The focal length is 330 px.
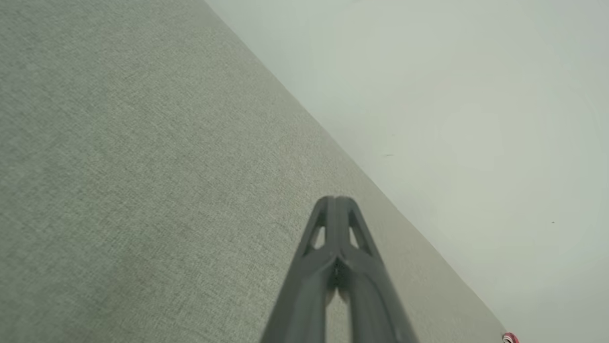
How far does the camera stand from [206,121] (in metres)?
0.257

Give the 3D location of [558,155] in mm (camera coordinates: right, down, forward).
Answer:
(528, -36, 631)

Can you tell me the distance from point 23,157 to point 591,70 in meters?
0.776

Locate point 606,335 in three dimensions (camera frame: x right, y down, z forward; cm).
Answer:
(95.9, 51.6, 88.8)

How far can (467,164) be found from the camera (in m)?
0.665

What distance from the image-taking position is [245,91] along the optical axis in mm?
335

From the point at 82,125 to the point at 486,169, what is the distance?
0.704 metres

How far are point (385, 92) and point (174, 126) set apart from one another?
1.540ft

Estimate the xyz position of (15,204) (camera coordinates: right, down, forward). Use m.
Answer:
(-0.124, 0.014, 0.139)

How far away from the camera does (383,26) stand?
1.838 ft

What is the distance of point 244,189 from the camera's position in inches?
9.60

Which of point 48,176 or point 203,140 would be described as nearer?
point 48,176

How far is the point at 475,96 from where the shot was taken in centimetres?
59.7

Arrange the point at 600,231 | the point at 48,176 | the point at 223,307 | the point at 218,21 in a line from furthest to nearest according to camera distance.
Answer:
the point at 600,231 → the point at 218,21 → the point at 223,307 → the point at 48,176

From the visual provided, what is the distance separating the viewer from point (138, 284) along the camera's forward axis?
156 millimetres

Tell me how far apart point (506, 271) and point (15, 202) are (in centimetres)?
96.6

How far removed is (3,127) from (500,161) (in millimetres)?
746

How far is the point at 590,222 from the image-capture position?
69.9cm

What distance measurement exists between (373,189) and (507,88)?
1.143ft

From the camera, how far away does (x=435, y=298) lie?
40.2cm

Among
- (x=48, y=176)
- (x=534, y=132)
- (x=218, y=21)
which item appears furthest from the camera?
(x=534, y=132)

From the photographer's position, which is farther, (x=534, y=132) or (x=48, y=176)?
(x=534, y=132)
